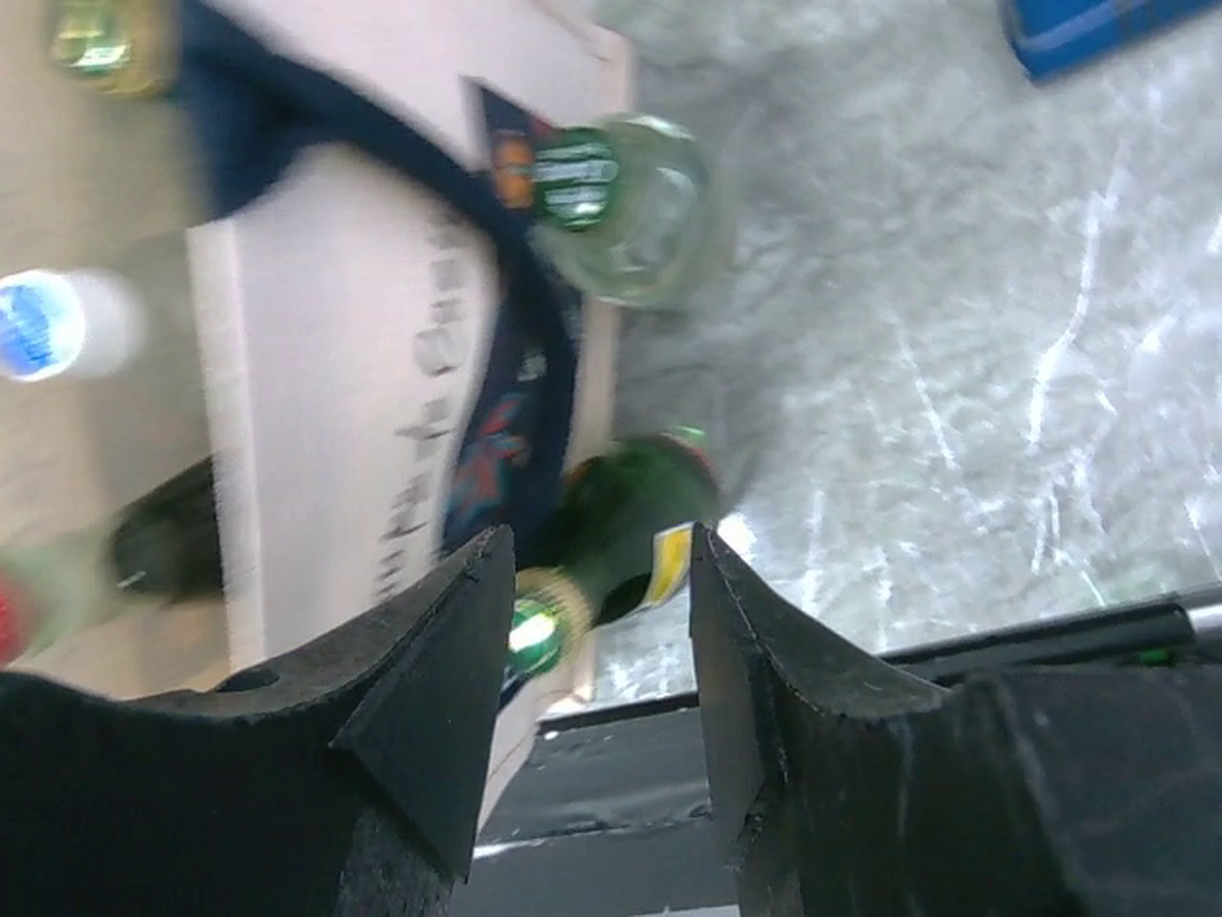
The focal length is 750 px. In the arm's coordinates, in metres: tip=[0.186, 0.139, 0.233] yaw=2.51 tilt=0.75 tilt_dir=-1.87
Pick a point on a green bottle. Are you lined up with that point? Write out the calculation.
Green bottle: pixel (617, 539)
Going straight down, the gripper lands at: (756, 413)
Error right in the image ~ -0.028 m
Error up in the image ~ -0.029 m
Image right, in the arm's axes = (cos(yaw), sin(yaw)) = (cos(2.51), sin(2.51)) = (-0.807, 0.590)
Image up, in the arm's axes = (-sin(yaw), cos(yaw)) = (-0.590, -0.807)
Move = error right * image right + error up * image up = -0.028 * (-0.807, 0.590) + (-0.029) * (-0.590, -0.807) = (0.040, 0.007) m
Target = tip + move = (0.186, 0.139) + (0.040, 0.007) = (0.226, 0.146) m
Distance to move = sqrt(0.040**2 + 0.007**2) = 0.041 m
Lined up (within 0.02 m)? 0.041 >= 0.02, so no
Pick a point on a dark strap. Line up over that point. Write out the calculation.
Dark strap: pixel (260, 106)
Going straight down, the gripper lands at: (756, 413)
Error right in the image ~ -0.048 m
Error up in the image ~ 0.079 m
Image right, in the arm's axes = (cos(yaw), sin(yaw)) = (cos(2.51), sin(2.51)) = (-0.807, 0.590)
Image up, in the arm's axes = (-sin(yaw), cos(yaw)) = (-0.590, -0.807)
Move = error right * image right + error up * image up = -0.048 * (-0.807, 0.590) + 0.079 * (-0.590, -0.807) = (-0.008, -0.092) m
Target = tip + move = (0.186, 0.139) + (-0.008, -0.092) = (0.178, 0.047) m
Distance to move = sqrt((-0.008)**2 + (-0.092)**2) = 0.092 m
Lined up before moving (within 0.02 m)? 0.092 >= 0.02, so no
